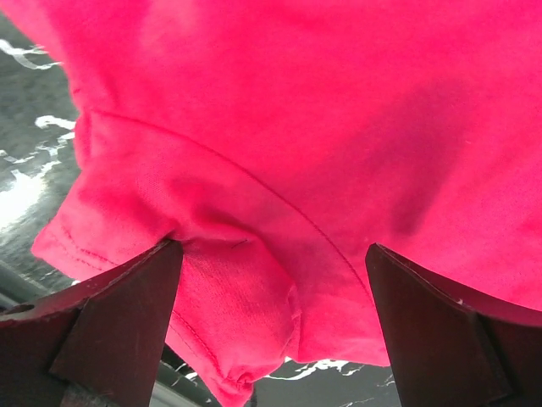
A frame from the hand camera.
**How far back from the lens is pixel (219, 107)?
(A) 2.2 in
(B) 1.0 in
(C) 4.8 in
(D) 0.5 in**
(C) 4.8 in

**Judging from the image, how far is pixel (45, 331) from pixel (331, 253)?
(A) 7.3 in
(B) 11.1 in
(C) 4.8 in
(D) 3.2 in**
(C) 4.8 in

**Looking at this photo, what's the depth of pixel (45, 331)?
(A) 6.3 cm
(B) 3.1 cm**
(A) 6.3 cm

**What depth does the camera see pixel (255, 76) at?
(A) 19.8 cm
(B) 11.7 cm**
(B) 11.7 cm

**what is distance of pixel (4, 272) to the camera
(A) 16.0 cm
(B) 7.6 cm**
(A) 16.0 cm

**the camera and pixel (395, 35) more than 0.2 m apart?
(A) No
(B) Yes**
(A) No

